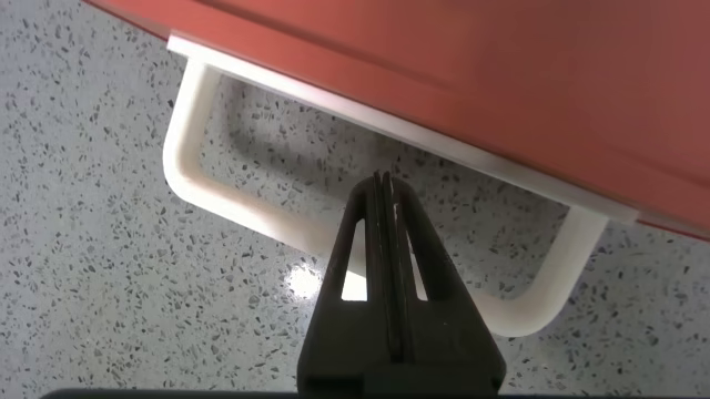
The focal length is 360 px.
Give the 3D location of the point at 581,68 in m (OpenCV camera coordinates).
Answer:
(0.050, -0.030, 0.078)

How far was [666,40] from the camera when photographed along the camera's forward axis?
77 mm

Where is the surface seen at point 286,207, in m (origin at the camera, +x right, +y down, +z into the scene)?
(-0.031, 0.002, 0.172)

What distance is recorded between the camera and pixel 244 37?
0.086 meters

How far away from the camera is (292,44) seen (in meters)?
0.084

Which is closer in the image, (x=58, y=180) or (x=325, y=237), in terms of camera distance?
(x=325, y=237)

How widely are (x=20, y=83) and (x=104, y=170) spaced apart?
0.064 metres

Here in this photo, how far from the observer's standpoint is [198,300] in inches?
7.27

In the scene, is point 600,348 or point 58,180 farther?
point 58,180

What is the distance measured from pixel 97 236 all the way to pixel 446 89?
19.5 cm

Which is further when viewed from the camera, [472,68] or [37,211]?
[37,211]

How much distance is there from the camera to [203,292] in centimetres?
18.3

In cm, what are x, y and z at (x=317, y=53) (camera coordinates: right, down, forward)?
(-0.8, -3.5, 8.4)

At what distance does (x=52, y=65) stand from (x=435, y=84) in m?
0.203

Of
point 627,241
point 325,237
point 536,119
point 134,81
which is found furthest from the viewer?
point 134,81

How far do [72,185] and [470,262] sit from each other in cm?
20.5

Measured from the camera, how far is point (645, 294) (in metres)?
0.154

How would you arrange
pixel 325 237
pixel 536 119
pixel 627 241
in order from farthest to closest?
pixel 627 241 > pixel 325 237 > pixel 536 119

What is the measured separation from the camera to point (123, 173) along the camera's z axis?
0.598 ft

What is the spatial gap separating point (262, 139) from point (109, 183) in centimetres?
8.7

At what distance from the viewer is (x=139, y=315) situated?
191 millimetres

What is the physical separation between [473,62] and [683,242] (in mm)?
139

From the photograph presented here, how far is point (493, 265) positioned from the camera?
0.161 m
